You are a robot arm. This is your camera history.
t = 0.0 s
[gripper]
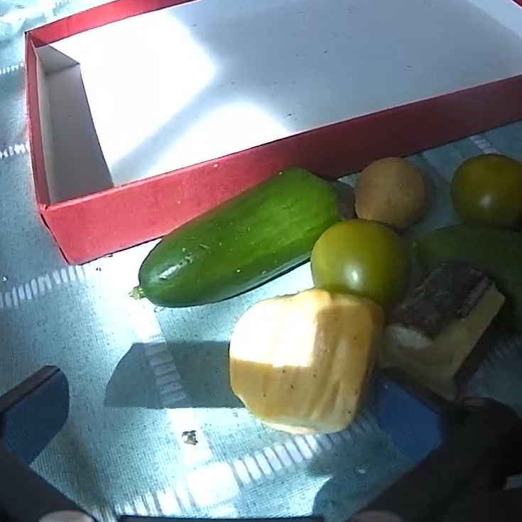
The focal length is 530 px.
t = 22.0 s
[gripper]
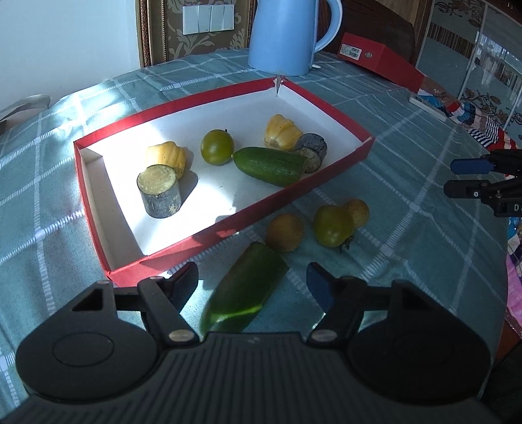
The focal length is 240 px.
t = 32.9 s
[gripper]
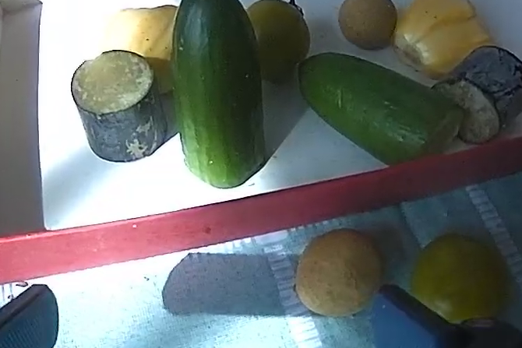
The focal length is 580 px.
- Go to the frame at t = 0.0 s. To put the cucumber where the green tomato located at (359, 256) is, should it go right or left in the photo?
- Right
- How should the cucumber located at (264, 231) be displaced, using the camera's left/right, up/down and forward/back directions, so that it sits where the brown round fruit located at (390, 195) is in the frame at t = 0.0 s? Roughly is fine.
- 5 cm right / 1 cm up / 1 cm forward
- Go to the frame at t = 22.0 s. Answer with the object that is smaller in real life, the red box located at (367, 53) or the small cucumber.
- The small cucumber
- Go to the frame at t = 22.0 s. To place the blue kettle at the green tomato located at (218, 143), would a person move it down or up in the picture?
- Down
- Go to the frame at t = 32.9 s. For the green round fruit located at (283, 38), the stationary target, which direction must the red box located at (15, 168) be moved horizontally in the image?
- Right
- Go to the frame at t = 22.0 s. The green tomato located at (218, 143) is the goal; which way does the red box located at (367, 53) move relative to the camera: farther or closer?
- Closer
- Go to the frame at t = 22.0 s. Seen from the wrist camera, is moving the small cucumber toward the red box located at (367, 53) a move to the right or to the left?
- Right
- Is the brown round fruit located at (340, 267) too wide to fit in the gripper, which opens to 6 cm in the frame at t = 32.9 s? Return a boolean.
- False
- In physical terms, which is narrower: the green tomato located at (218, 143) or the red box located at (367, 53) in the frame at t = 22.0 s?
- The green tomato
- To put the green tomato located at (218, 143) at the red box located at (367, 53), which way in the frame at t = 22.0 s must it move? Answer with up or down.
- Up
